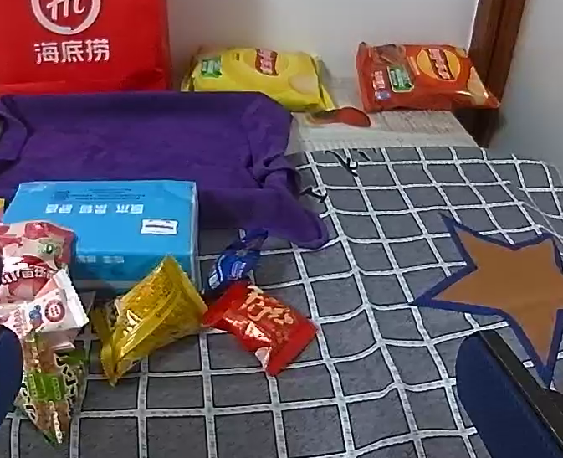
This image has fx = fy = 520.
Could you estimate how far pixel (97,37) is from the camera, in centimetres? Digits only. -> 54.1
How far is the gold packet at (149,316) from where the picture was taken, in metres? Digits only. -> 0.326
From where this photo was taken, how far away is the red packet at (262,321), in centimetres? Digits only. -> 35.6
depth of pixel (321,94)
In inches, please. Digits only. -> 25.1
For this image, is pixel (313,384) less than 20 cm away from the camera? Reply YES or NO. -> NO.
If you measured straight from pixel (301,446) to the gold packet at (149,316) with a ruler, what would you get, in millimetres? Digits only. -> 129
